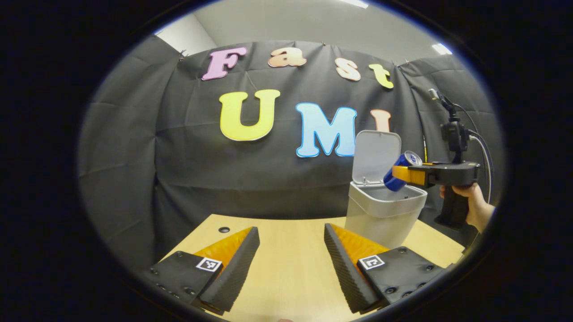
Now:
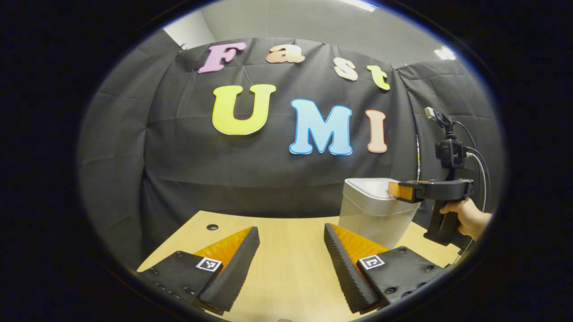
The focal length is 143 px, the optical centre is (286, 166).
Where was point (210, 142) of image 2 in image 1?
[219, 149]
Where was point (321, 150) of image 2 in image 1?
[328, 152]
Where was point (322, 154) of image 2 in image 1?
[328, 157]
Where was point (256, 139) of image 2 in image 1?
[264, 144]
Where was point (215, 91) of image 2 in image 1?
[220, 98]
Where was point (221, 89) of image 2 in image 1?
[226, 96]
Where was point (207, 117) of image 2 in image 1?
[215, 124]
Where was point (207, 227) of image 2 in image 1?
[219, 230]
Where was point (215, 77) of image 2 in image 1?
[220, 84]
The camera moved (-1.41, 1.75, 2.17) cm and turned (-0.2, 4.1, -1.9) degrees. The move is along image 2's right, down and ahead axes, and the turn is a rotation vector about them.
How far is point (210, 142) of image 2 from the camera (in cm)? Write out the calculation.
Same point in image 1: (219, 149)
Lens distortion: too large to triangulate
Depth ~ 70.5 cm
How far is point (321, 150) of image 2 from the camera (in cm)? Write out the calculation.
Same point in image 1: (328, 152)
Lens distortion: small
Without the rotation = (328, 152) rotated by (0.2, -4.1, 1.9) degrees = (318, 153)
Parallax in x = 318 - 321 = -3 px, too small to triangulate
Depth ~ 75.9 cm
